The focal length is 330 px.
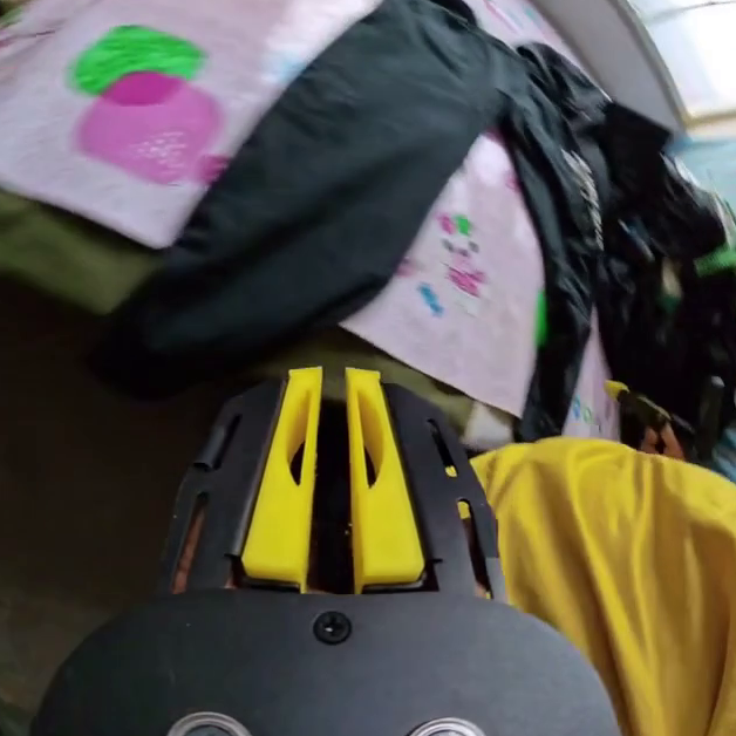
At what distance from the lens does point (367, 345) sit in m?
0.371

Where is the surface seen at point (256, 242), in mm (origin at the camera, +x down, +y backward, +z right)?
(-116, -275, -99)

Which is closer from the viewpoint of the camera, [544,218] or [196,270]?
[196,270]

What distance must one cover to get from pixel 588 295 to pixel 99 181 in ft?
2.856

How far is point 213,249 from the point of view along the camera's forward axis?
0.838ft

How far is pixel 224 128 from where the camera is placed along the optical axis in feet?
0.856

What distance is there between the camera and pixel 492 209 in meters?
0.522

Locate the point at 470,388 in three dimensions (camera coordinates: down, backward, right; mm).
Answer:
(29, -478, 152)

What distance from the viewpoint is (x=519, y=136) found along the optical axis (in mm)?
563

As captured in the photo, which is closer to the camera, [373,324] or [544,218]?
[373,324]

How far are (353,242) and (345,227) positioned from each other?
0.017 metres

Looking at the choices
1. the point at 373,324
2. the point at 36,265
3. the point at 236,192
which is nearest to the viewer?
the point at 36,265

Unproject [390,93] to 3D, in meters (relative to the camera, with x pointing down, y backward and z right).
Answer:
(-0.382, -0.370, 0.045)

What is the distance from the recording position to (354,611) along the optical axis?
49mm

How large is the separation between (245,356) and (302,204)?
16.0 centimetres

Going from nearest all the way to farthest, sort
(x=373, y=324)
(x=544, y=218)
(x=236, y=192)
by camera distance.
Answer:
(x=236, y=192) < (x=373, y=324) < (x=544, y=218)

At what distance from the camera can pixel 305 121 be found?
0.987 feet

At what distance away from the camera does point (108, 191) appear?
201 millimetres

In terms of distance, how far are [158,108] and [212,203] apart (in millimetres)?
129

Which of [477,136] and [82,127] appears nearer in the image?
[82,127]

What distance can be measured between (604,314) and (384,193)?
795mm

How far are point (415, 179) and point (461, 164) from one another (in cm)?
13.9

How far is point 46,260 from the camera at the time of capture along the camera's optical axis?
17.8 cm
